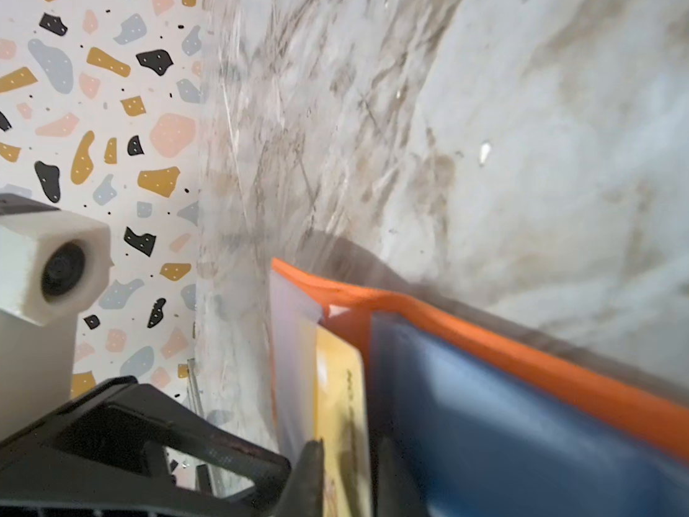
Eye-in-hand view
Reading the picture like a line of English text, which of the blue page at [537, 467] or the gold credit card at [338, 401] would you reach last?
The blue page.

After rotating the image 180 degrees, does the blue page at [537, 467] appear to the left of the gold credit card at [338, 401]?
Yes.

If I tell someone to run a cable straight from the camera to one object, which needs more cable, the blue page at [537, 467] or the gold credit card at [338, 401]?
The gold credit card.

